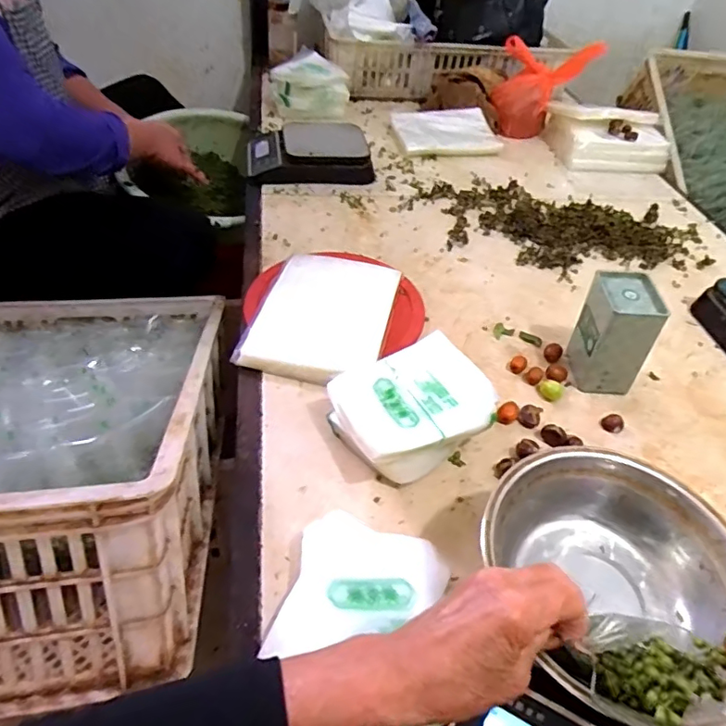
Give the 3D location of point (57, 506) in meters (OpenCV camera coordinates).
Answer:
(-0.178, 0.083, 0.324)

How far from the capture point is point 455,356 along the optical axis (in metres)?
0.588

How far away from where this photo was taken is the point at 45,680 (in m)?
0.376

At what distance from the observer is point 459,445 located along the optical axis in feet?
1.864

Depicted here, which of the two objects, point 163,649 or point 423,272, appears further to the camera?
point 423,272

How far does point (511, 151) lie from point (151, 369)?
852 mm

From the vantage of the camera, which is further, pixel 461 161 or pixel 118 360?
pixel 461 161

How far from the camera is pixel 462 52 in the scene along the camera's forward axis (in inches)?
48.90

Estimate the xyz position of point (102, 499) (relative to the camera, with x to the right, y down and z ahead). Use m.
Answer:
(-0.157, 0.082, 0.333)

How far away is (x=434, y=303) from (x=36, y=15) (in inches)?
35.46

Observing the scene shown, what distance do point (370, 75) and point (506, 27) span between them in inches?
13.80

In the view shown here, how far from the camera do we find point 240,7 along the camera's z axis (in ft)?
5.005

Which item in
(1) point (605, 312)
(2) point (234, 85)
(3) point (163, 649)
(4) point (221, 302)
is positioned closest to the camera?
(3) point (163, 649)

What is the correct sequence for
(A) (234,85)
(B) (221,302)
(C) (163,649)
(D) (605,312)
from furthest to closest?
1. (A) (234,85)
2. (B) (221,302)
3. (D) (605,312)
4. (C) (163,649)

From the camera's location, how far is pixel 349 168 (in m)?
0.972

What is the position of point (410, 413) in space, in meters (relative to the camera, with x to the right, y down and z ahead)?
(0.045, 0.047, 0.516)

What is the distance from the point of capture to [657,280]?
32.22 inches

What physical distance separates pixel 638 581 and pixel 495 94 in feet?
3.503

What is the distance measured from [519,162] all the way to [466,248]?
1.191 ft

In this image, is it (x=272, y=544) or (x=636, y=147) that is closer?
(x=272, y=544)

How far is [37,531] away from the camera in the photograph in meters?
0.332

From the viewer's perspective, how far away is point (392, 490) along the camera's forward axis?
20.56 inches

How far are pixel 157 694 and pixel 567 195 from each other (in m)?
0.985
